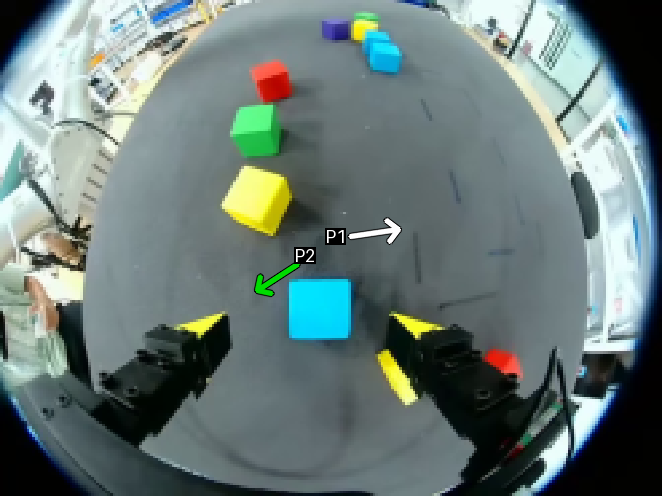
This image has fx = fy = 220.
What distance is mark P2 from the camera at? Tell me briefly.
The depth is 0.135 m.

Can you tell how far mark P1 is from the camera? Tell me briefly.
Roughly 0.140 m from the viewpoint.

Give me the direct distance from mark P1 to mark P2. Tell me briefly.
The distance is about 0.102 m.

